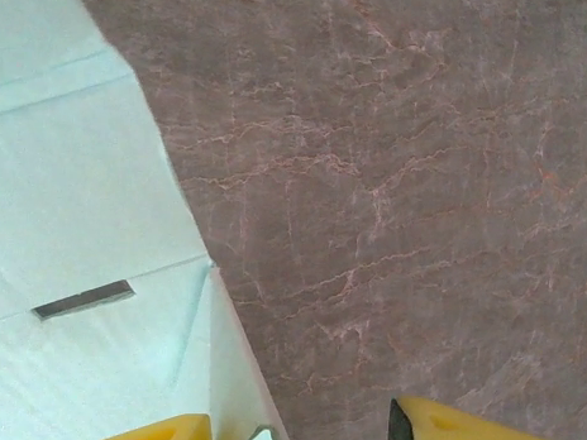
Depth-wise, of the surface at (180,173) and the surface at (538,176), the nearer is the surface at (180,173).
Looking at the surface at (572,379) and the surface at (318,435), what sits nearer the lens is the surface at (318,435).
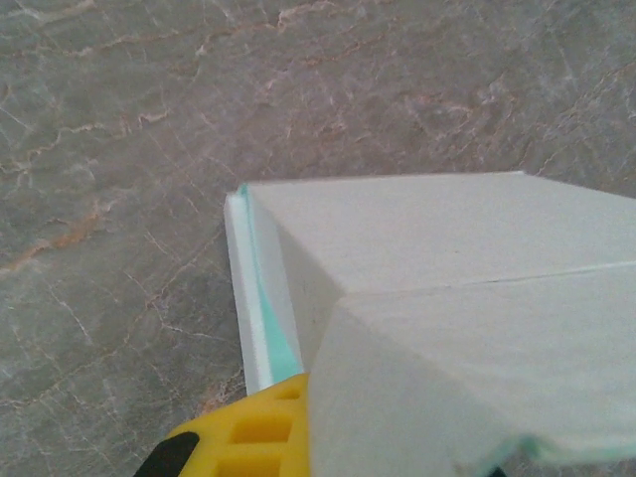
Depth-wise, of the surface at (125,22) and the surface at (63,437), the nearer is the surface at (63,437).
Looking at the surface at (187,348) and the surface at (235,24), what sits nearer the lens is the surface at (187,348).
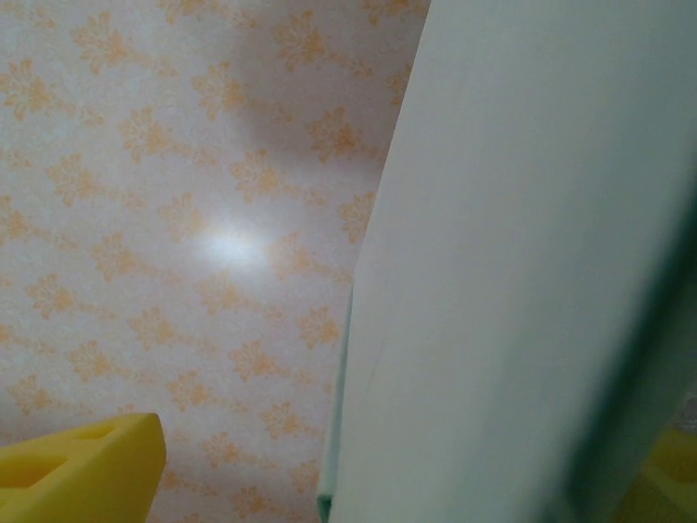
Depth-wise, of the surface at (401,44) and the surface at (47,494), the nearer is the surface at (47,494).
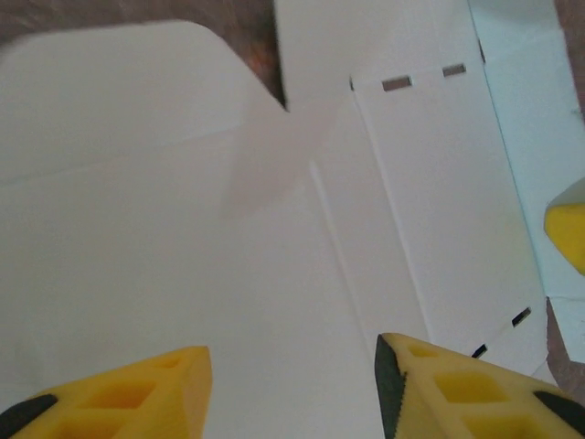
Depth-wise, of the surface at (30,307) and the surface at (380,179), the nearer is the surface at (30,307).
